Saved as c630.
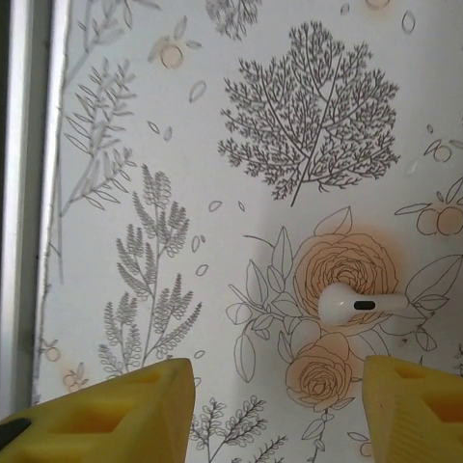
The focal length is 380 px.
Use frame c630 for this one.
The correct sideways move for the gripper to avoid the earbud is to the left.
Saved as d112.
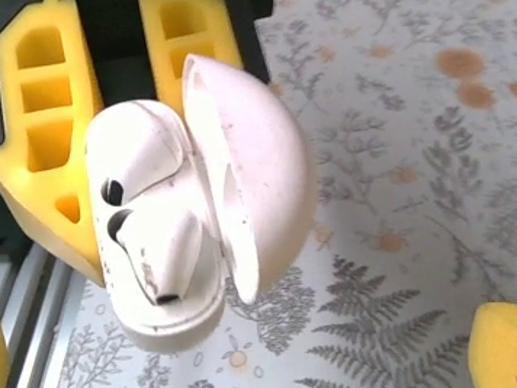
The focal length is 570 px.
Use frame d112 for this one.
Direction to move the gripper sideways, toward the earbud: left.
